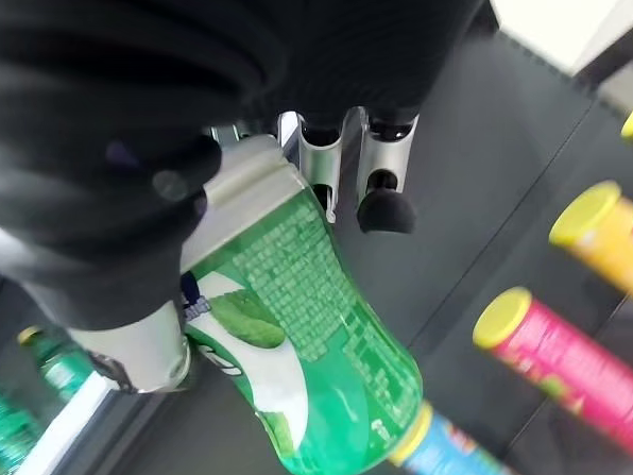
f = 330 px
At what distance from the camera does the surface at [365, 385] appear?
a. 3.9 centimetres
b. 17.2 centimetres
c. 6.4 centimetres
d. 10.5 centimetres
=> d. 10.5 centimetres
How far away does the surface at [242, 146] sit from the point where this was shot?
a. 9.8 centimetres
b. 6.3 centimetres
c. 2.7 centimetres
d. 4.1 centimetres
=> a. 9.8 centimetres
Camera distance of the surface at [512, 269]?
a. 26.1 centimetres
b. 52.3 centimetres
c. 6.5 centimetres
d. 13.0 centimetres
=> b. 52.3 centimetres
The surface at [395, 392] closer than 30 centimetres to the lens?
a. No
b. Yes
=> b. Yes
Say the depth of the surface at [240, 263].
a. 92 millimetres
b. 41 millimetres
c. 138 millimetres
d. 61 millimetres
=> a. 92 millimetres
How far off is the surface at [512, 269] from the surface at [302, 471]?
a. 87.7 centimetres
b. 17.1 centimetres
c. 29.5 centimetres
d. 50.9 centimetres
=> d. 50.9 centimetres
